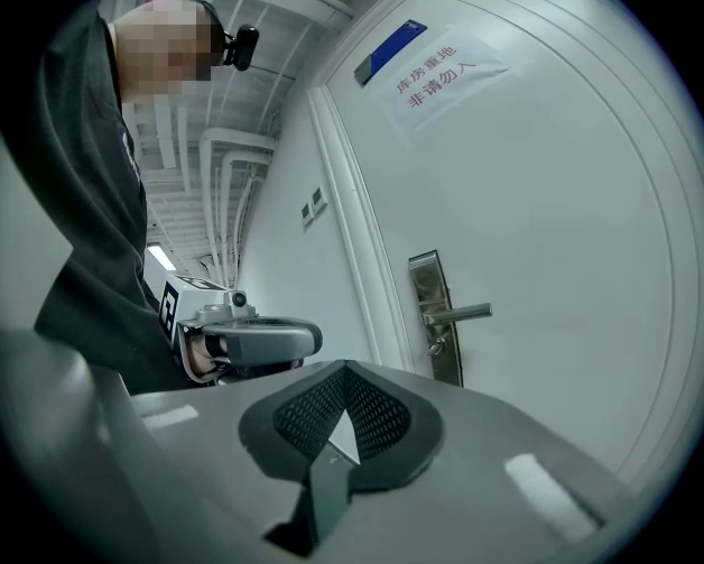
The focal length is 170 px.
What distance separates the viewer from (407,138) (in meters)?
0.322

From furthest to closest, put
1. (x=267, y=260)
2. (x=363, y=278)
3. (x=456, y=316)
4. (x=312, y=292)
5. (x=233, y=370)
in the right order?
(x=267, y=260)
(x=312, y=292)
(x=363, y=278)
(x=456, y=316)
(x=233, y=370)

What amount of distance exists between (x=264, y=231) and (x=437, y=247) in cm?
140.3

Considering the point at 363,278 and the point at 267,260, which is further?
the point at 267,260

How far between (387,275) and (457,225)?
20.7cm

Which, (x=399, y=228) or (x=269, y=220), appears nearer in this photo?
(x=399, y=228)

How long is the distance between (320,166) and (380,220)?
39.1cm

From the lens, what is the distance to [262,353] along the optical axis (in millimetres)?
118

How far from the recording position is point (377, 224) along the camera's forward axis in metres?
0.440

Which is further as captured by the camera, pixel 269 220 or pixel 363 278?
pixel 269 220

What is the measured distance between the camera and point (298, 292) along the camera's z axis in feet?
2.878

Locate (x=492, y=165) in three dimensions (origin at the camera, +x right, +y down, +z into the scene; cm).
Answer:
(25.2, -20.9, 21.4)

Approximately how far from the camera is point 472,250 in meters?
0.278

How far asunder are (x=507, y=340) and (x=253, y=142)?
5.005 feet

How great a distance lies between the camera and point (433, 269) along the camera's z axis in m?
0.338

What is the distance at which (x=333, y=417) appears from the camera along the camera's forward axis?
0.289 ft

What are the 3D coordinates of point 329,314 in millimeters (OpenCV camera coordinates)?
(-93, 132, 676)

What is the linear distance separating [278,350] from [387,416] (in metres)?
0.090

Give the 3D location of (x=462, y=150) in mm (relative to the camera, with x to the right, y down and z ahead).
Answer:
(215, -256, 245)

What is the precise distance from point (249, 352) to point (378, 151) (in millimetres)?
518

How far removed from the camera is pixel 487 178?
9.01 inches

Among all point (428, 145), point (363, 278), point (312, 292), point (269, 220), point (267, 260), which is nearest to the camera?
point (428, 145)

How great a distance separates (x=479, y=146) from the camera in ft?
0.720
